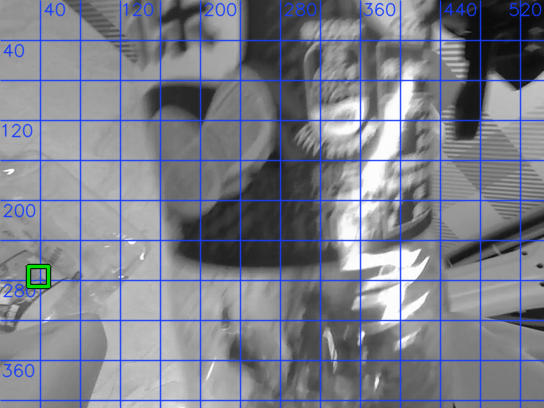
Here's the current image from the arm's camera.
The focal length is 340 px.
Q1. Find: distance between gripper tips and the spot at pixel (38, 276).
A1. That's about 25.2 centimetres.

